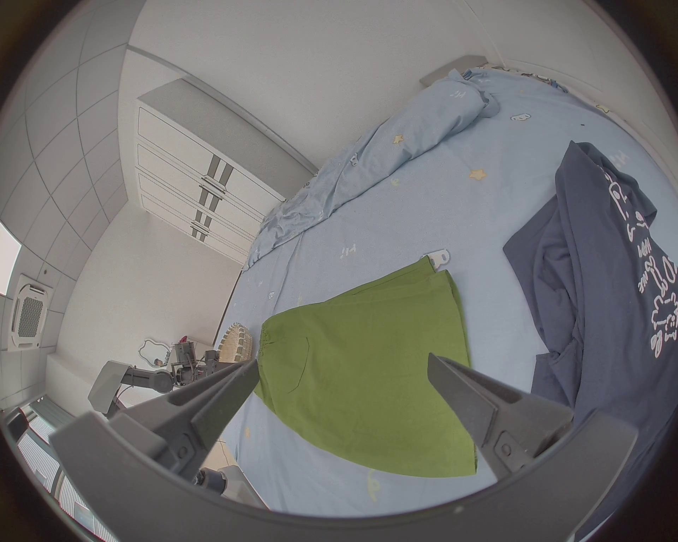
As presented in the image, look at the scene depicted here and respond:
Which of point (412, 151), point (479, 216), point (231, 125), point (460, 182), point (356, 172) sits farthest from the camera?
point (231, 125)

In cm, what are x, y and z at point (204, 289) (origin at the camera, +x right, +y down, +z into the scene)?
(-204.0, 26.8, 242.8)

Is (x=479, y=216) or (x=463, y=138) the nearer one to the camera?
(x=479, y=216)

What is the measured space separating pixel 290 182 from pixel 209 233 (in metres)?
1.295

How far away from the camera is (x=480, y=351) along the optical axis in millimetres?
174

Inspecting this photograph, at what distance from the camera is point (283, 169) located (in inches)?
55.05

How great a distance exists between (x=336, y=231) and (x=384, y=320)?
0.350 meters

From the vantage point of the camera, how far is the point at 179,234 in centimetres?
204.3

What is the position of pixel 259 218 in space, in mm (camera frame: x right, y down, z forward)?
(-736, -499, 1599)

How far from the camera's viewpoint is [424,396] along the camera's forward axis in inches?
7.28

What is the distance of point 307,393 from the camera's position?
0.301m

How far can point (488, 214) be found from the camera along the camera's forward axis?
234mm

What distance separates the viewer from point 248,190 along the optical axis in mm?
1310

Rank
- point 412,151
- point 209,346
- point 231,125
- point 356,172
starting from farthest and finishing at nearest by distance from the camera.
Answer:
point 209,346, point 231,125, point 356,172, point 412,151

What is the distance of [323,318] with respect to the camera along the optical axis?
0.379 meters

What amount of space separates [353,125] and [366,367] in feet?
5.277

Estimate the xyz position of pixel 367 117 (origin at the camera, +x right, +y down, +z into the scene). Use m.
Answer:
(0.228, -1.176, 1.125)

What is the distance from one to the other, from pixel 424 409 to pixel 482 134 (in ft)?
1.811

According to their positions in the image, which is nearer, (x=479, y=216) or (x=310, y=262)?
(x=479, y=216)

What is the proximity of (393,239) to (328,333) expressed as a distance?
0.232 m

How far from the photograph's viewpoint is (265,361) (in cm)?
42.1

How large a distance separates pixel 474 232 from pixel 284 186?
1.434m

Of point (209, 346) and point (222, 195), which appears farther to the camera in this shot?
point (209, 346)
